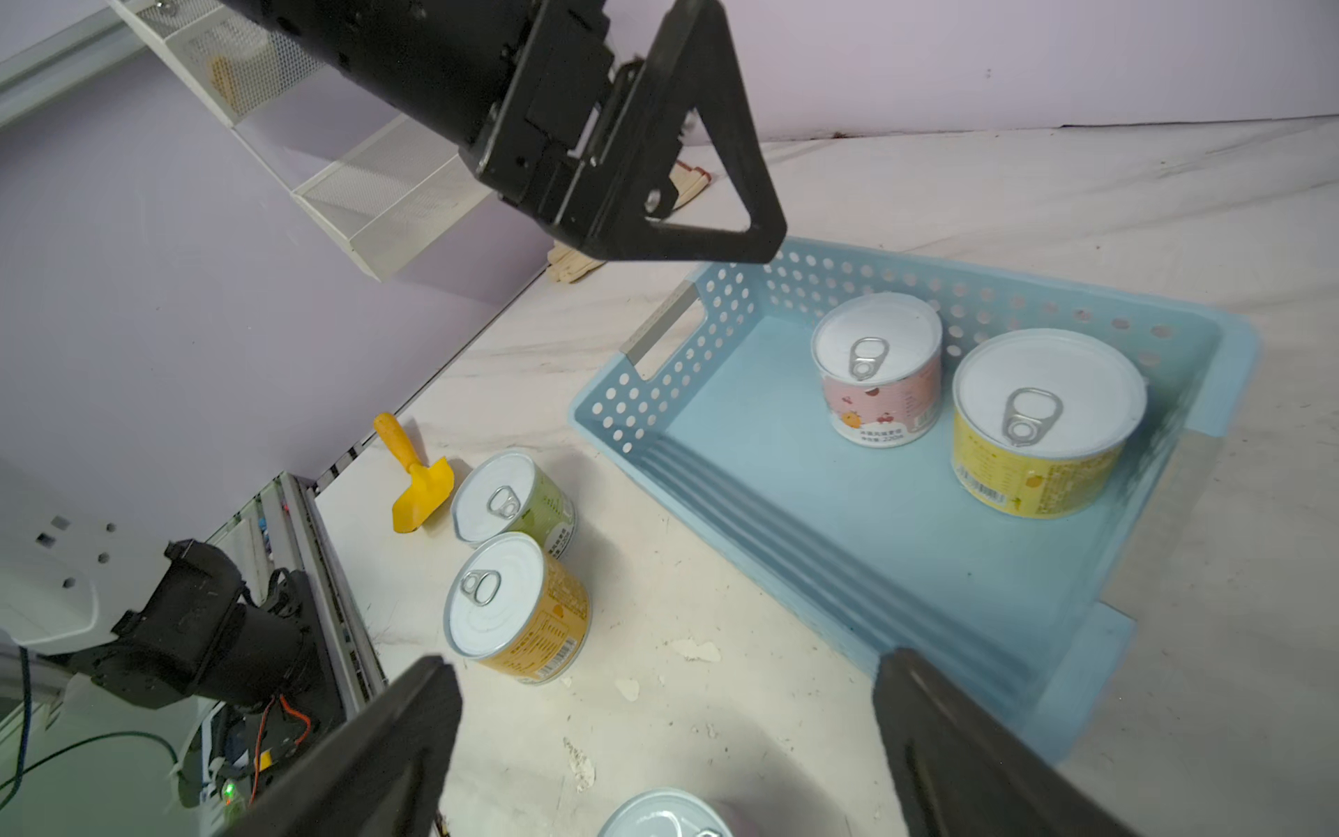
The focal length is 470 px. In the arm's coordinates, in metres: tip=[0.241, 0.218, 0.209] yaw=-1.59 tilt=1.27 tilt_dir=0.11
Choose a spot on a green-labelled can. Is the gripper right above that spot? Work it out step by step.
Green-labelled can: at (509, 498)
Going straight down, the gripper lands at: (817, 812)
Offset right in the picture ~ -0.176 m
Offset up in the picture ~ 0.169 m
Picture right, in the arm's axes = (cos(yaw), sin(yaw)) = (cos(-1.59), sin(-1.59)) = (-0.019, -1.000)
Picture up, in the arm's axes = (-sin(yaw), cos(yaw)) = (1.000, -0.019)
Move = offset right * picture right + offset up * picture up = -0.176 * (-0.019, -1.000) + 0.169 * (1.000, -0.019) = (0.172, 0.173) m
New position = tip + move = (0.241, 0.218) + (0.172, 0.173) = (0.413, 0.391) m
Length of the move = sqrt(0.172**2 + 0.173**2) = 0.244 m
Lined up (within 0.02 m)? 0.244 >= 0.02, so no
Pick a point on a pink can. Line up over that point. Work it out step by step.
Pink can: at (881, 335)
Going straight down, the gripper lands at: (817, 812)
Offset right in the picture ~ 0.097 m
Offset up in the picture ~ 0.210 m
Picture right, in the arm's axes = (cos(yaw), sin(yaw)) = (cos(-1.59), sin(-1.59)) = (-0.019, -1.000)
Picture up, in the arm's axes = (-sin(yaw), cos(yaw)) = (1.000, -0.019)
Move = offset right * picture right + offset up * picture up = 0.097 * (-0.019, -1.000) + 0.210 * (1.000, -0.019) = (0.208, -0.101) m
New position = tip + move = (0.241, 0.218) + (0.208, -0.101) = (0.449, 0.117) m
Length of the move = sqrt(0.208**2 + (-0.101)**2) = 0.231 m
Lined up before moving (within 0.02 m)? 0.231 >= 0.02, so no
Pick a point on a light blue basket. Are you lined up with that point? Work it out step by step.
Light blue basket: at (858, 530)
Going straight down, the gripper lands at: (817, 812)
Offset right in the picture ~ 0.054 m
Offset up in the picture ~ 0.126 m
Picture right, in the arm's axes = (cos(yaw), sin(yaw)) = (cos(-1.59), sin(-1.59)) = (-0.019, -1.000)
Picture up, in the arm's axes = (-sin(yaw), cos(yaw)) = (1.000, -0.019)
Move = offset right * picture right + offset up * picture up = 0.054 * (-0.019, -1.000) + 0.126 * (1.000, -0.019) = (0.125, -0.056) m
New position = tip + move = (0.241, 0.218) + (0.125, -0.056) = (0.366, 0.162) m
Length of the move = sqrt(0.125**2 + (-0.056)**2) = 0.137 m
Lined up (within 0.02 m)? 0.137 >= 0.02, so no
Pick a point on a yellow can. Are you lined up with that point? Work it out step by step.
Yellow can: at (1048, 390)
Going straight down, the gripper lands at: (817, 812)
Offset right in the picture ~ 0.155 m
Offset up in the picture ~ 0.141 m
Picture right, in the arm's axes = (cos(yaw), sin(yaw)) = (cos(-1.59), sin(-1.59)) = (-0.019, -1.000)
Picture up, in the arm's axes = (-sin(yaw), cos(yaw)) = (1.000, -0.019)
Move = offset right * picture right + offset up * picture up = 0.155 * (-0.019, -1.000) + 0.141 * (1.000, -0.019) = (0.138, -0.158) m
New position = tip + move = (0.241, 0.218) + (0.138, -0.158) = (0.379, 0.060) m
Length of the move = sqrt(0.138**2 + (-0.158)**2) = 0.210 m
Lined up (within 0.02 m)? 0.210 >= 0.02, so no
